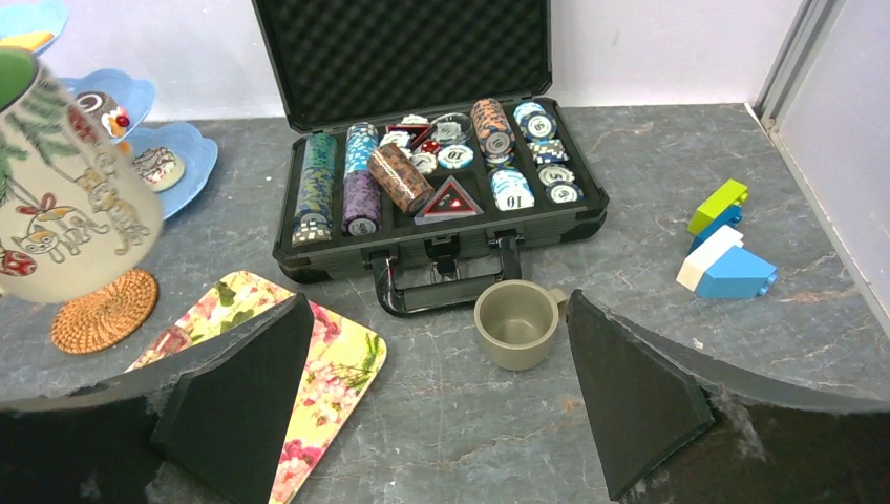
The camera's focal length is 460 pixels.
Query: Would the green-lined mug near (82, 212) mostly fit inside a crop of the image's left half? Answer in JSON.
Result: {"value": "yes"}
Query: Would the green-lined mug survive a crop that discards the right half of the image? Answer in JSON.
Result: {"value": "yes"}
